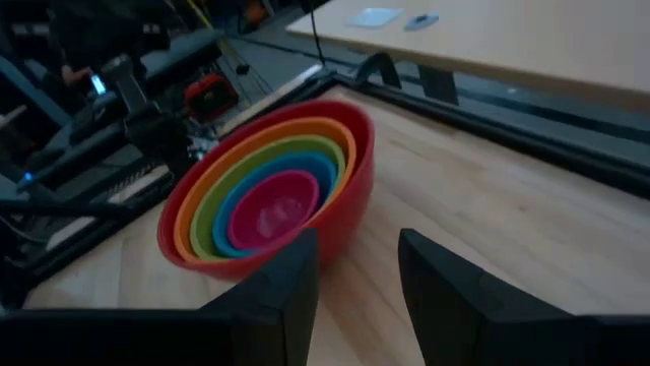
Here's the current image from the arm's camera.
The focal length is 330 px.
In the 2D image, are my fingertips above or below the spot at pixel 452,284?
In the 2D image, the fingertips are above the spot at pixel 452,284.
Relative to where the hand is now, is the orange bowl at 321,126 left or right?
For the orange bowl at 321,126, it's left.
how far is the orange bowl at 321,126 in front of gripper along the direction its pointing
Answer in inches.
Roughly 12.1 in ahead of the tips.
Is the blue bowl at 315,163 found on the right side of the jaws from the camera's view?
No
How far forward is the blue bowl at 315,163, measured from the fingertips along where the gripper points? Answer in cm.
About 27.9 cm, forward only.
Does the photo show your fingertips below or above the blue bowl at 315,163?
The fingertips appear below the blue bowl at 315,163 in the photo.
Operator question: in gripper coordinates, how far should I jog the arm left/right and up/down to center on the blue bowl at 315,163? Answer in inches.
It's 1.0 in to the left and 2.3 in down in the gripper's frame.
